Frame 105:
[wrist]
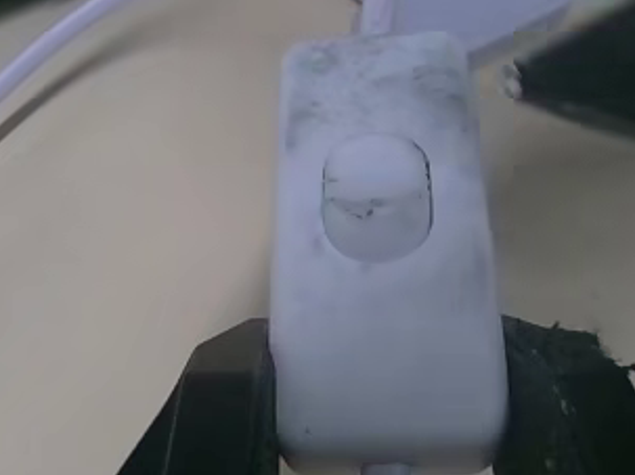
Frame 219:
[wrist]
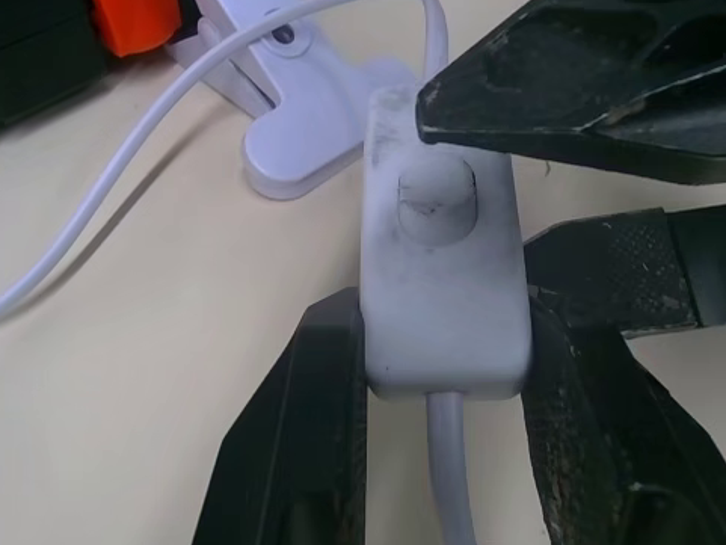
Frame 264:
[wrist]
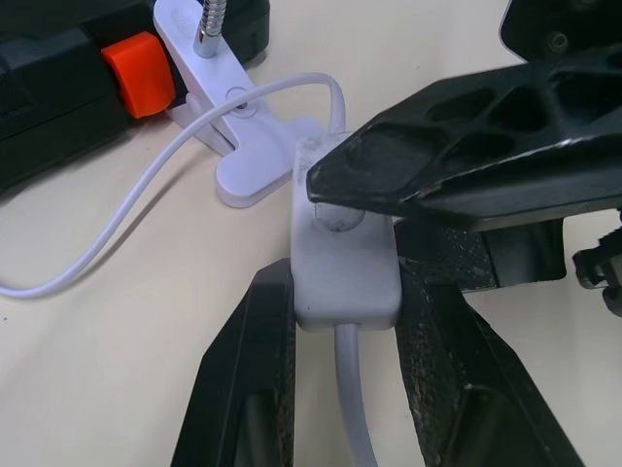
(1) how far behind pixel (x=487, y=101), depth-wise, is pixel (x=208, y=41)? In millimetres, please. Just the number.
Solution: 122
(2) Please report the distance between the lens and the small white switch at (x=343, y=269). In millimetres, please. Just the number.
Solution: 86
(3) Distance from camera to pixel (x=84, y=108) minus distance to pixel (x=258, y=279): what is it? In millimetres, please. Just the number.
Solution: 109
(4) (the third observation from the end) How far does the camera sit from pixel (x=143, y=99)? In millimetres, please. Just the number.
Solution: 210
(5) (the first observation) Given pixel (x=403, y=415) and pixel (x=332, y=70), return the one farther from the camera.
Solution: pixel (x=332, y=70)
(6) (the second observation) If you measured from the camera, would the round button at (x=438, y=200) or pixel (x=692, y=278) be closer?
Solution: round button at (x=438, y=200)
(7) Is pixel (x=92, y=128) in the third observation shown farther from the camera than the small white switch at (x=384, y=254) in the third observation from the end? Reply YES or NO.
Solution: YES
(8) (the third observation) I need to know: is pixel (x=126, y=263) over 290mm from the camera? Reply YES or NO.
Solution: NO
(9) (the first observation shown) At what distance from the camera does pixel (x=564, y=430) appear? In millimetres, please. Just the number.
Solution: 69
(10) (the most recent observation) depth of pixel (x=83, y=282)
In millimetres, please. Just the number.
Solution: 172
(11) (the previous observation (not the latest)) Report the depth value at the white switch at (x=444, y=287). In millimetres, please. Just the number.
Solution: 82
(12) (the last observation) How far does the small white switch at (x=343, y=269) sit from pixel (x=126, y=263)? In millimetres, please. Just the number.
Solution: 131
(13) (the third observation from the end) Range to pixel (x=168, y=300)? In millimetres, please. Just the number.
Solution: 175
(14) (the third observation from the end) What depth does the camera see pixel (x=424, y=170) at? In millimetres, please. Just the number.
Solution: 90
